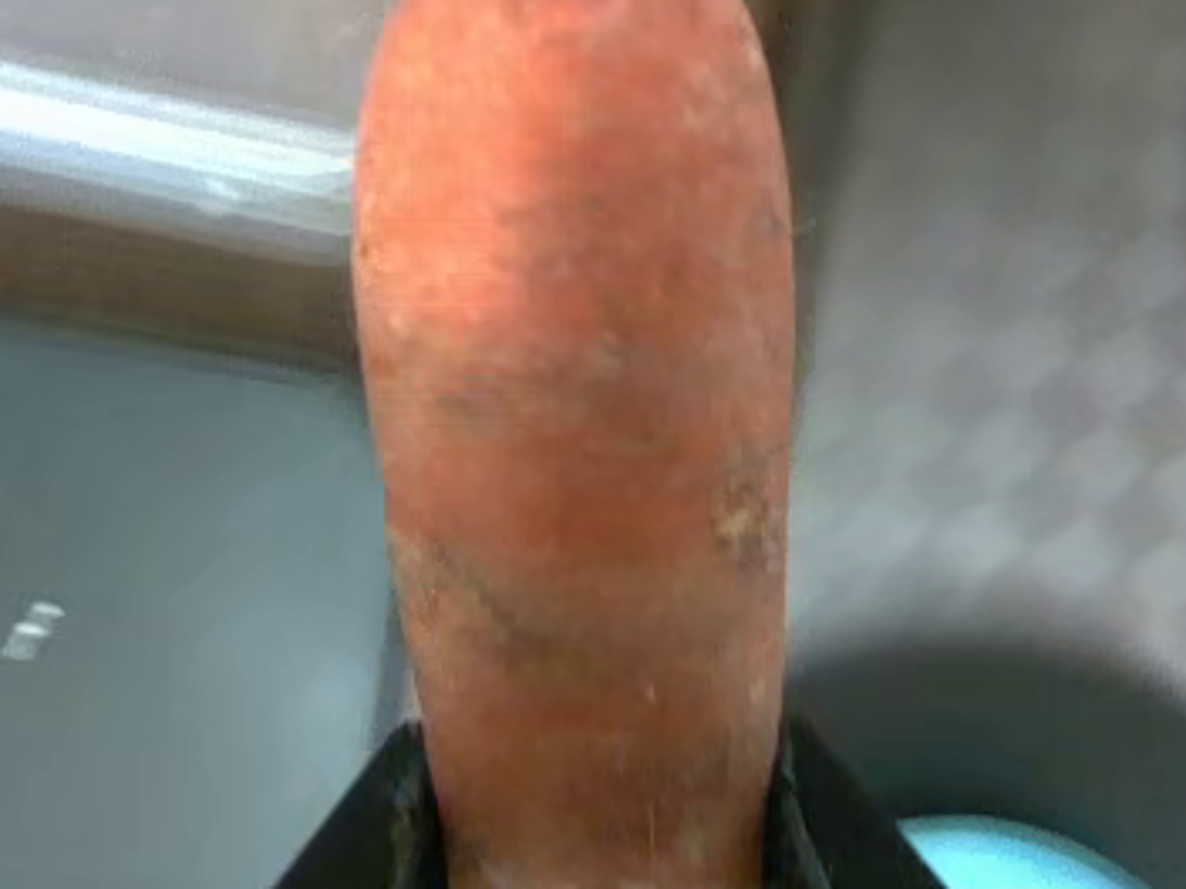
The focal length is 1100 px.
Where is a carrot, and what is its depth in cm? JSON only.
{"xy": [574, 240], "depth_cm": 6.2}
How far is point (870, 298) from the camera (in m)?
0.196
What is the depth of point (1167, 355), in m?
0.195
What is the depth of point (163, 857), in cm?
21.5
